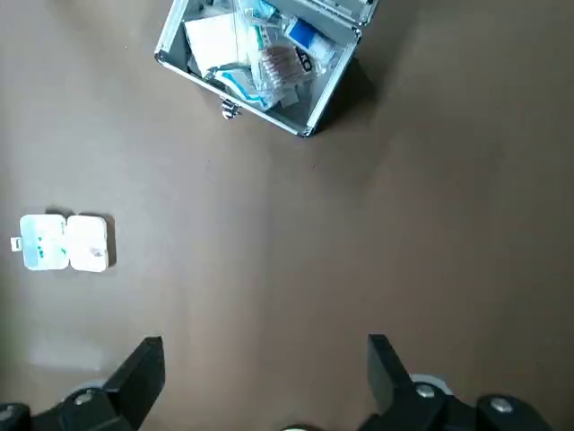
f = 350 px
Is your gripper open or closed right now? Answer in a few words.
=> It's open
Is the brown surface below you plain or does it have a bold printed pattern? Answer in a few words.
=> Plain, no bold pattern
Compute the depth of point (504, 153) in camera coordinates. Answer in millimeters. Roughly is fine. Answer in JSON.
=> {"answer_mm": 577}
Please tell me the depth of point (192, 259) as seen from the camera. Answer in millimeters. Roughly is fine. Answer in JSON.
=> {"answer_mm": 675}
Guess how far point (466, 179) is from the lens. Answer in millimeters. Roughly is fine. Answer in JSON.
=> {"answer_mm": 591}
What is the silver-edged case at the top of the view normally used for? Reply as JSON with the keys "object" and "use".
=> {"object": "silver-edged case", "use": "storing and carrying items"}
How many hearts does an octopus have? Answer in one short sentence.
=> An octopus has three hearts.
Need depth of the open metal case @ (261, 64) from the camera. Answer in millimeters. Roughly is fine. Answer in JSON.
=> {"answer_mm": 520}
